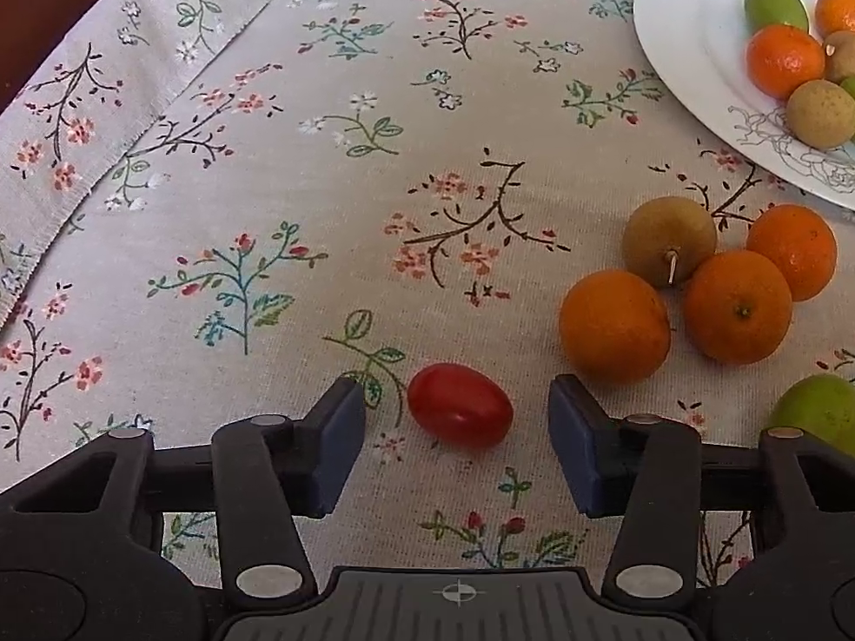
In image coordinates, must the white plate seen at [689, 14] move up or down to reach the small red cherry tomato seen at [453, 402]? down
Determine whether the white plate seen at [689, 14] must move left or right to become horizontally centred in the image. left
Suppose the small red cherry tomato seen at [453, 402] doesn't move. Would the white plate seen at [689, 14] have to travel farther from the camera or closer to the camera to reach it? closer
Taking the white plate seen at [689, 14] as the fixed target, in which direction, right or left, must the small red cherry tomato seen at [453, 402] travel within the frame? right
